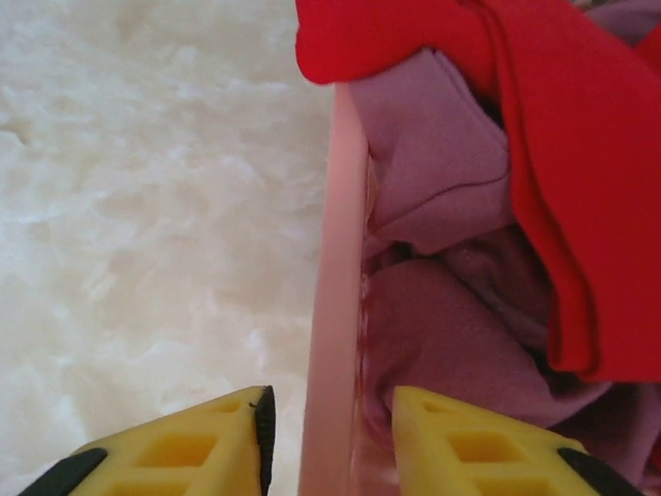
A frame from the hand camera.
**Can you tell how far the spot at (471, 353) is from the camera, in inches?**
4.2 inches

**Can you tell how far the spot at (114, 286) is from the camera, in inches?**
7.6 inches

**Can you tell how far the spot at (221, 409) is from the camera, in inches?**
3.1 inches

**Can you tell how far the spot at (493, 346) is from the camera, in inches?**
4.2 inches

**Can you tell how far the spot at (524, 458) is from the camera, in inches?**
2.4 inches

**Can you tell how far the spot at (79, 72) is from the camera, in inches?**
9.2 inches

